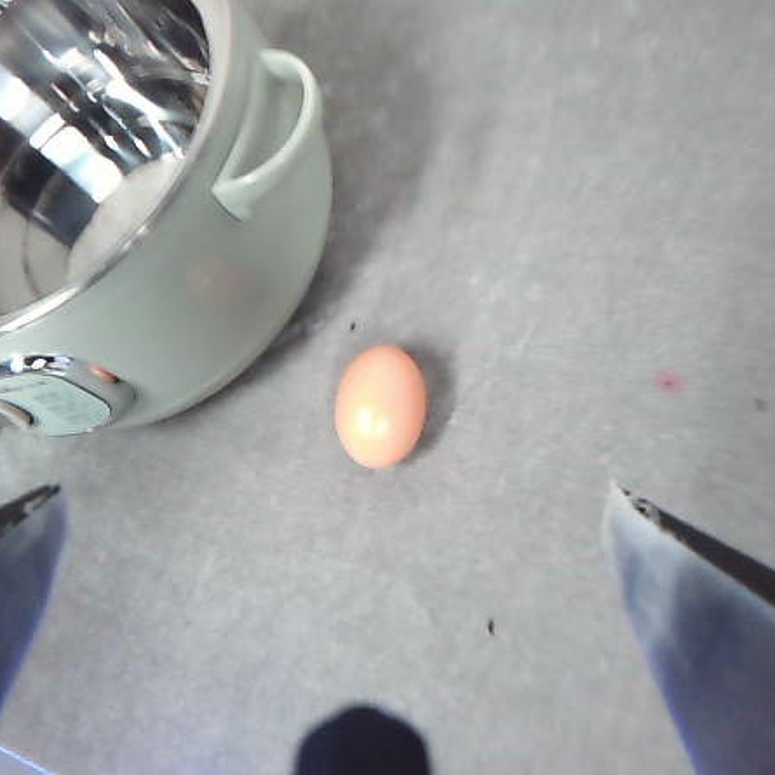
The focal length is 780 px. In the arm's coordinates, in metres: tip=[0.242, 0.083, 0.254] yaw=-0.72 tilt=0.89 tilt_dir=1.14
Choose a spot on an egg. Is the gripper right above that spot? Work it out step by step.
Egg: pixel (384, 406)
Spot straight below the gripper: (541, 676)
Gap right in the picture: about -0.054 m
Gap up in the picture: about 0.111 m
Picture right, in the arm's axes = (cos(yaw), sin(yaw)) = (cos(-0.72), sin(-0.72)) = (0.752, -0.659)
Picture up, in the arm's axes = (-sin(yaw), cos(yaw)) = (0.659, 0.752)
Move = gap right * picture right + gap up * picture up = -0.054 * (0.752, -0.659) + 0.111 * (0.659, 0.752) = (0.033, 0.119) m
Goal = tip + move = (0.242, 0.083) + (0.033, 0.119) = (0.275, 0.202) m
Distance to move = sqrt(0.033^2 + 0.119^2) = 0.123 m
Lined up (within 0.02 m)? 0.123 >= 0.02, so no
